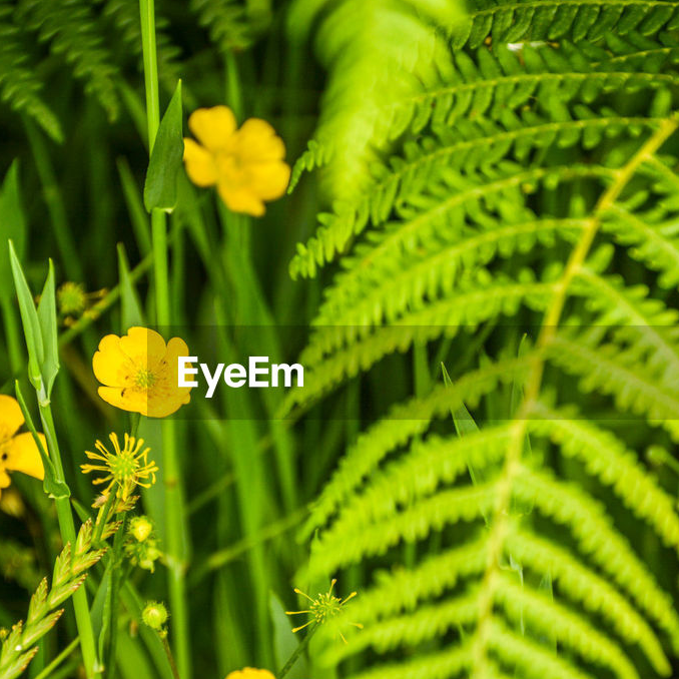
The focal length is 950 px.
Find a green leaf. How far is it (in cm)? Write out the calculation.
Pixel: (28, 322)
Edge pixels: (13, 242), (42, 397)
Size in pixels = sqrt((42 - 13)^2 + (397 - 242)^2) = 158 px
True size ≈ 3.5 cm
Distance = focal length * true size / size in pixels = 950 * 3.5 / 158 = 21.0 cm
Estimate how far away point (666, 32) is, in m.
0.256
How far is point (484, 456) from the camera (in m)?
0.214
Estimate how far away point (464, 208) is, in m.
0.233
